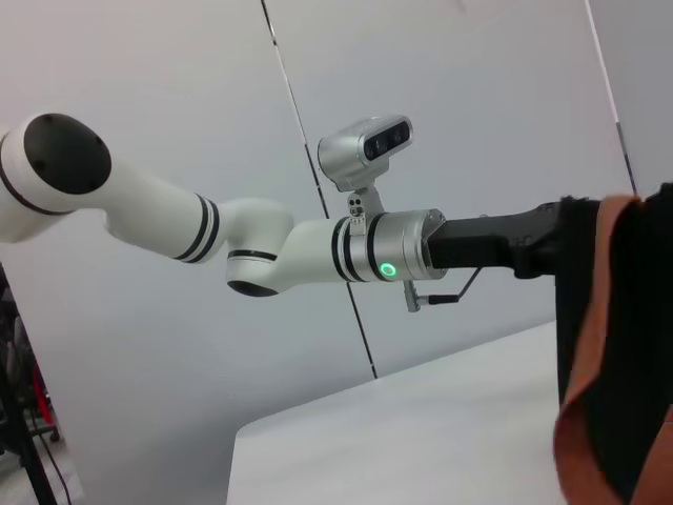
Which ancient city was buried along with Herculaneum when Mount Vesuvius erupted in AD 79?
Pompeii was buried in that eruption.
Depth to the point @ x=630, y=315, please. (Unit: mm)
around 364 mm
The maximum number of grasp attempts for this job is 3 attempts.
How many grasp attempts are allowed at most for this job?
At most 3 attempts are allowed.
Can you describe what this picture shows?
A white robot arm with a silver camera mounted near its end reaches over a white surface, with dark and orange-brown fabric at the right.
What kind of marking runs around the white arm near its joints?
Dark bands or rings
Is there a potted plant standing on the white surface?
No, there isn't.
